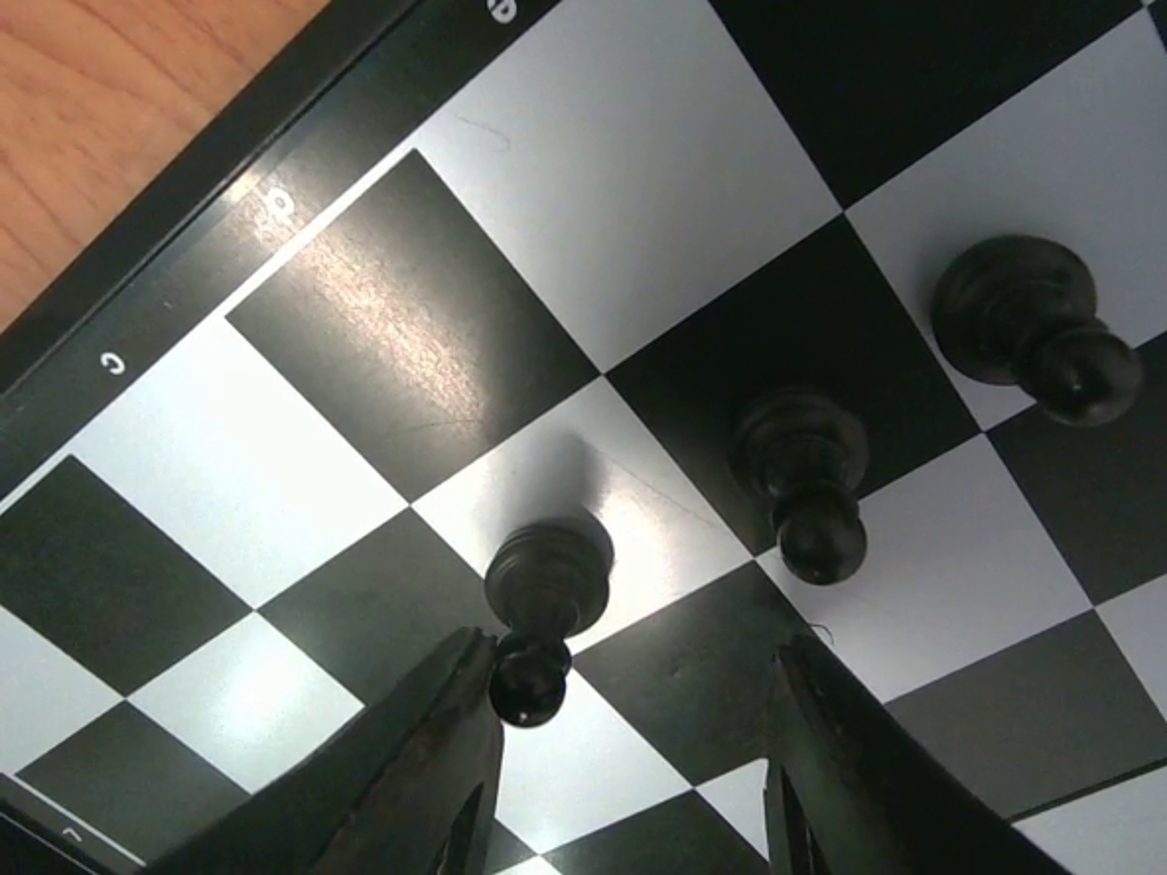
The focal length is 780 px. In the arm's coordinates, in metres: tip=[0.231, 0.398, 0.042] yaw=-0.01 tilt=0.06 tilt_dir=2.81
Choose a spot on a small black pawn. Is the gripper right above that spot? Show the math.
Small black pawn: pixel (1014, 302)
Where the gripper would land: (645, 622)
Error right in the image ~ 0.036 m
Error up in the image ~ 0.048 m
Image right, in the arm's axes = (cos(yaw), sin(yaw)) = (cos(-0.01), sin(-0.01)) = (1.000, -0.010)
Image up, in the arm's axes = (-sin(yaw), cos(yaw)) = (0.010, 1.000)
Move = error right * image right + error up * image up = 0.036 * (1.000, -0.010) + 0.048 * (0.010, 1.000) = (0.036, 0.048) m
New position = tip + move = (0.231, 0.398) + (0.036, 0.048) = (0.267, 0.446) m
Length of the move = sqrt(0.036**2 + 0.048**2) = 0.060 m
Lined up (within 0.02 m)? 0.060 >= 0.02, so no
